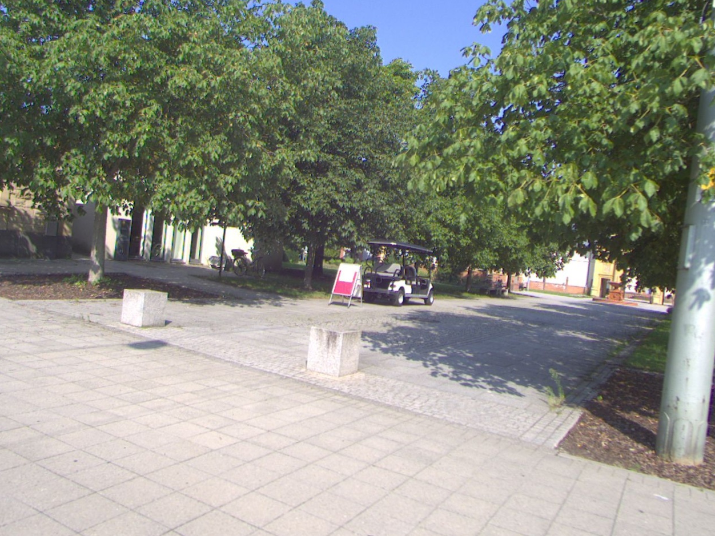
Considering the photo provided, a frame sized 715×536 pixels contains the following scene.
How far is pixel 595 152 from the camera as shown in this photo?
546 centimetres

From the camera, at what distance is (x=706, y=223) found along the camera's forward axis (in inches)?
192

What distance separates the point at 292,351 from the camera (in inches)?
313

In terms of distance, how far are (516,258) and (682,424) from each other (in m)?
27.2

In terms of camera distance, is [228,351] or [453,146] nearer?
[453,146]

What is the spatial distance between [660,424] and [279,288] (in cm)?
1407

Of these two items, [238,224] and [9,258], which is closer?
[238,224]

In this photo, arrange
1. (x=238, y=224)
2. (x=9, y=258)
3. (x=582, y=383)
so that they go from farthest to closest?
(x=9, y=258)
(x=238, y=224)
(x=582, y=383)

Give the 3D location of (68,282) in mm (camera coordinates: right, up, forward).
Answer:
(-6329, -300, 12205)

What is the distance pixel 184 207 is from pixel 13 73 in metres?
3.22

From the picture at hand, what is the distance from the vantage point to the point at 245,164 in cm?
1020

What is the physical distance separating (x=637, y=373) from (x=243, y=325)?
677cm

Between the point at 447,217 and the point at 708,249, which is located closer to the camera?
the point at 708,249

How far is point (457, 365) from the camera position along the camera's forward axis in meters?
8.24

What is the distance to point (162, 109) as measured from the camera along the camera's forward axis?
10.3 meters

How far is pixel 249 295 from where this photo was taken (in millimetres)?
15629

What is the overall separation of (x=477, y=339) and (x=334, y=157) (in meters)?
8.97

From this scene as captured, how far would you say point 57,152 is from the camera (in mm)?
11183

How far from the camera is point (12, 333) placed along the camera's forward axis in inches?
281

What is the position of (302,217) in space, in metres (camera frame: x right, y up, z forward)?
(-1.65, 1.44, 16.74)

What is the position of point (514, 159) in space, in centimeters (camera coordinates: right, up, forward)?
(174, 115, 628)

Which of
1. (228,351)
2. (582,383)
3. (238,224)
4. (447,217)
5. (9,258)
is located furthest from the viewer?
(447,217)

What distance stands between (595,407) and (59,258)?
16496 mm
